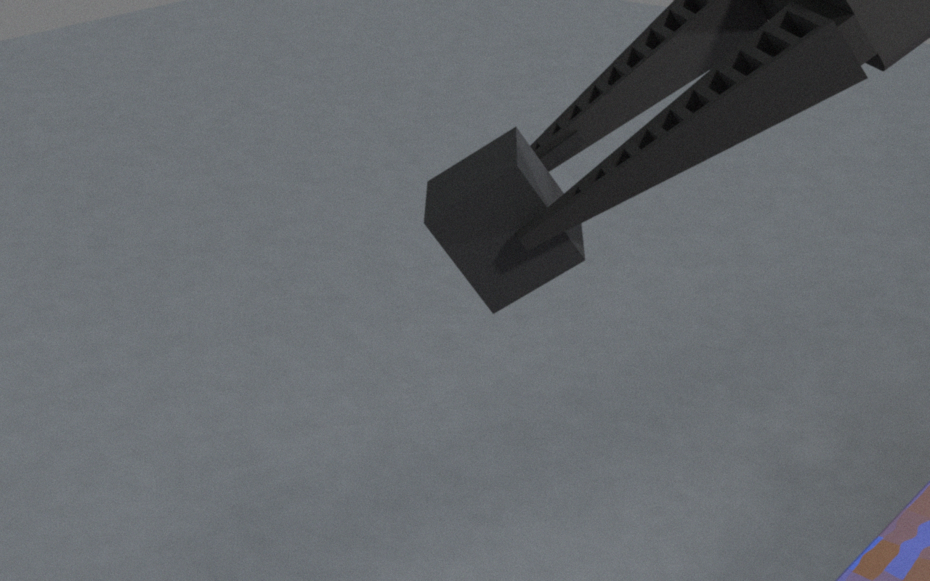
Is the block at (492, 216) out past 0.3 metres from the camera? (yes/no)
Yes.

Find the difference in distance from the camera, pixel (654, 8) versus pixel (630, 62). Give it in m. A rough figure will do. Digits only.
5.8

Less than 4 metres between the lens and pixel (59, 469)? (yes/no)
Yes.

